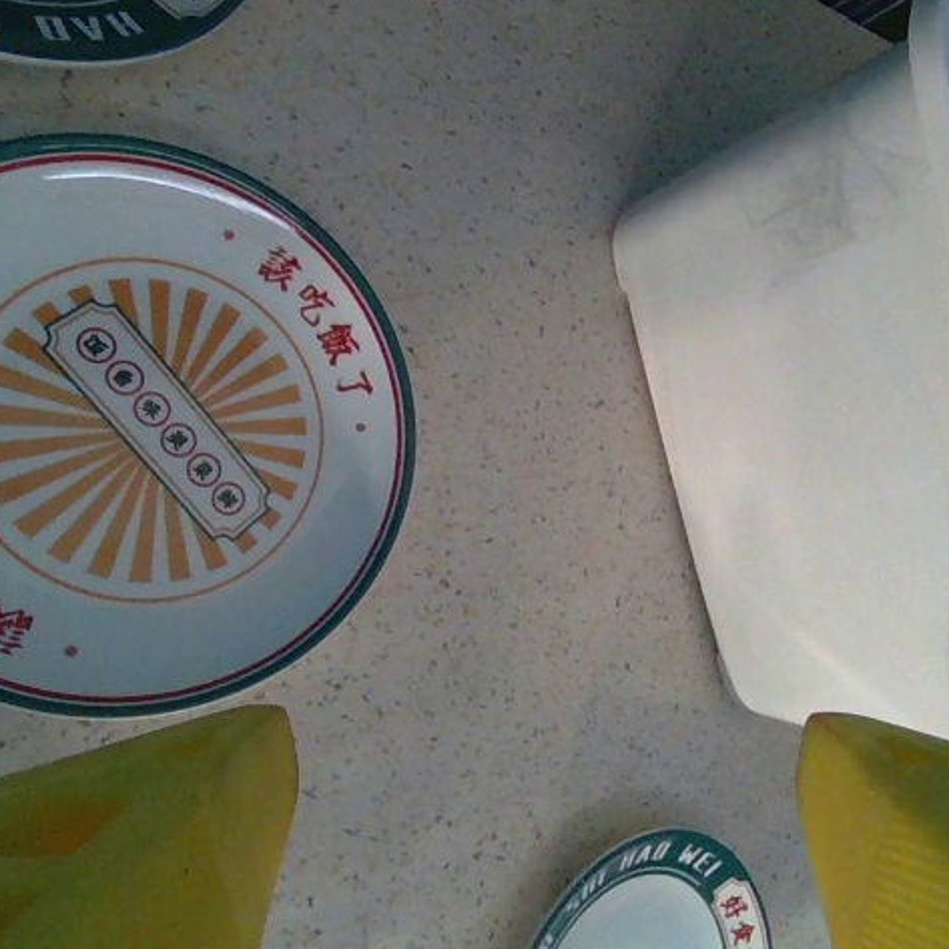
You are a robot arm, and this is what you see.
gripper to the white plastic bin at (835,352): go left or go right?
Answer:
Right.
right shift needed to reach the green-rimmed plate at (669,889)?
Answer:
Yes.
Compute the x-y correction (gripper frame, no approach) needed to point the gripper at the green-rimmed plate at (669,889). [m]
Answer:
Right 0.061 m / down 0.282 m.
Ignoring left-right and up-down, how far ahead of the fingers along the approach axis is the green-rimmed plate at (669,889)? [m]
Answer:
0.176 m.
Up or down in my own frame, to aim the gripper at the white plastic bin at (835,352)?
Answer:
Down.
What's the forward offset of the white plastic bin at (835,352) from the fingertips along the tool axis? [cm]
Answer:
22.2 cm.
